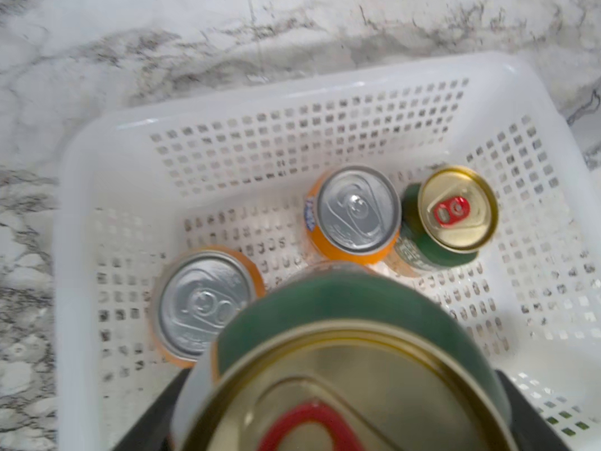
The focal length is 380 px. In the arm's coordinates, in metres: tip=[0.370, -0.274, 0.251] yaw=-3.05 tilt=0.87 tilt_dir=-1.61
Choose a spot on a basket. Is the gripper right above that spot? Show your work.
Basket: pixel (317, 80)
Going straight down, the gripper lands at: (294, 355)
Offset right in the picture ~ 0.005 m
Offset up in the picture ~ 0.174 m
Picture right, in the arm's axes = (cos(yaw), sin(yaw)) = (cos(-3.05), sin(-3.05)) = (-0.996, -0.091)
Picture up, in the arm's axes = (-sin(yaw), cos(yaw)) = (0.091, -0.996)
Move = offset right * picture right + offset up * picture up = 0.005 * (-0.996, -0.091) + 0.174 * (0.091, -0.996) = (0.011, -0.174) m
Target = tip + move = (0.370, -0.274) + (0.011, -0.174) = (0.381, -0.448) m
Length of the move = sqrt(0.011**2 + (-0.174)**2) = 0.174 m
Lined up (within 0.02 m)? 0.174 >= 0.02, so no
